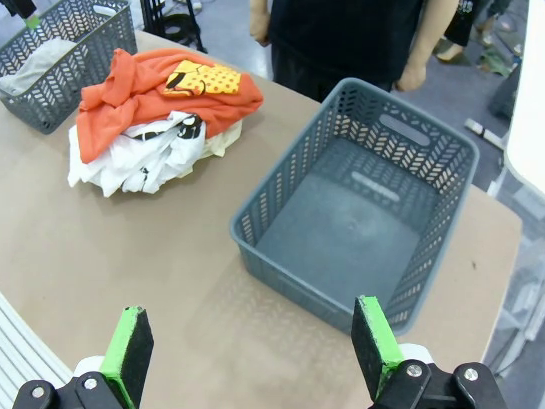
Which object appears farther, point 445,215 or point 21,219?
point 21,219

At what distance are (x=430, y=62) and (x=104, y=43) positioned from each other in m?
2.075

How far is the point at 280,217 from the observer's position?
529 millimetres

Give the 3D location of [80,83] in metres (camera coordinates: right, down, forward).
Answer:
(-0.368, -0.236, 0.607)

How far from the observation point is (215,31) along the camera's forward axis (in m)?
2.103

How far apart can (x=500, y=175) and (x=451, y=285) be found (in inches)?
59.57

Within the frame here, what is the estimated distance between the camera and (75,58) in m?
0.560

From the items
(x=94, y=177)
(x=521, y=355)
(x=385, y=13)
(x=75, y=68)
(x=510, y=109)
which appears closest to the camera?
(x=94, y=177)

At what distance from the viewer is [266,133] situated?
606 millimetres

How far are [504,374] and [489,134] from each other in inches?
49.79

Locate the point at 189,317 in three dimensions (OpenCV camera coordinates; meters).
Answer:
(-0.110, 0.150, 0.460)

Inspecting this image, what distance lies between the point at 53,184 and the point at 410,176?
0.605 metres

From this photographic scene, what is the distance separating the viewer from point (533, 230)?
143.7 cm

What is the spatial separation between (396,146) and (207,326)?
38.9 cm

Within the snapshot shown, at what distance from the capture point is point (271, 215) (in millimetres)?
507

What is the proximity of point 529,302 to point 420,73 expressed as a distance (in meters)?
1.141

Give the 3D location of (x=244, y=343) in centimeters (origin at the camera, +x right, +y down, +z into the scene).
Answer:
(-3.6, 17.9, 44.7)

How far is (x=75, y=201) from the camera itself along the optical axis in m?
0.536

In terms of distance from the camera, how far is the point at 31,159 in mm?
575

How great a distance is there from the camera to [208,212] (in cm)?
53.3

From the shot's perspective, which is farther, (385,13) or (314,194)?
(385,13)

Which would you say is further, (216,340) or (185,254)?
(185,254)

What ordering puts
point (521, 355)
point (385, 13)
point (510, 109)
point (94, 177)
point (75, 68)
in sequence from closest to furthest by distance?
point (94, 177), point (75, 68), point (385, 13), point (521, 355), point (510, 109)
